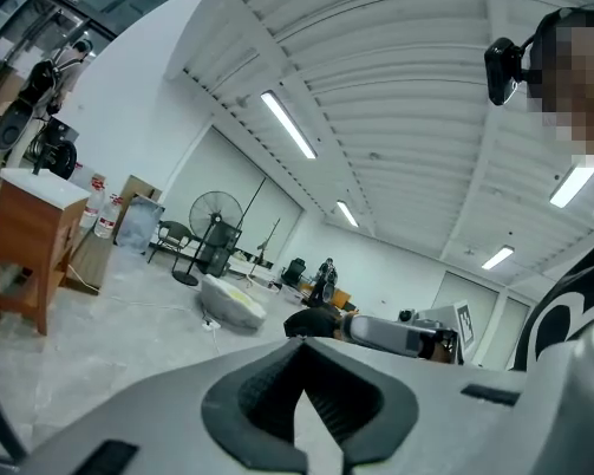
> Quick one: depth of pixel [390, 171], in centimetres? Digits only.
262.3
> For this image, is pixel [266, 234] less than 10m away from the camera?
Yep
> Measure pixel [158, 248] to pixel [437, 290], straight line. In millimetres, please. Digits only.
6408
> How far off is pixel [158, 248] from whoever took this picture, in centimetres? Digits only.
287.5
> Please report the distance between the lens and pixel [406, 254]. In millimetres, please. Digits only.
4488
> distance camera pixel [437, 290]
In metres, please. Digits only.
3.794
